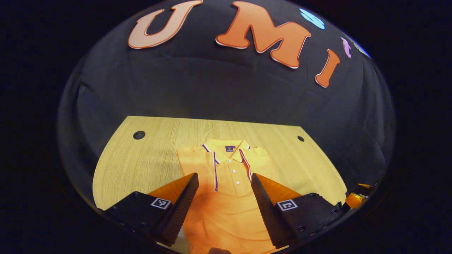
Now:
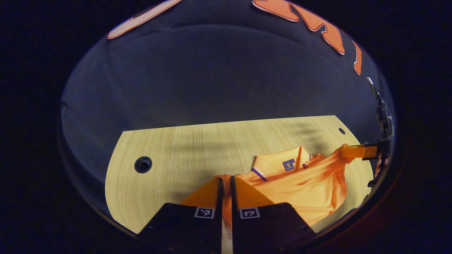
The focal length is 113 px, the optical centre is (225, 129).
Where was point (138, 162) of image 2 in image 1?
[136, 133]
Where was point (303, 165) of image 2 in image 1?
[239, 150]
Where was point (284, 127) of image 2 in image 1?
[238, 127]
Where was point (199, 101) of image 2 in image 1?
[181, 102]
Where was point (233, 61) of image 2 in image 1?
[202, 82]
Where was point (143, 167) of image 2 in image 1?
[139, 136]
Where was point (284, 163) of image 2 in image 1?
[226, 146]
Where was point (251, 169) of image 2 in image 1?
[202, 145]
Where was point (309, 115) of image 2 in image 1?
[266, 122]
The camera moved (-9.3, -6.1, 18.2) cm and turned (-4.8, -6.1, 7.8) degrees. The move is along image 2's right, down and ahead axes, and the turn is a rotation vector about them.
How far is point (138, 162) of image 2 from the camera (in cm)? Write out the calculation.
Match in image 1: (136, 133)
Lens distortion: too large to triangulate
Depth ~ 22.5 cm
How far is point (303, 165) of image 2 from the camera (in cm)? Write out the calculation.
Match in image 1: (239, 150)
Lens distortion: too large to triangulate
Depth ~ 22.8 cm
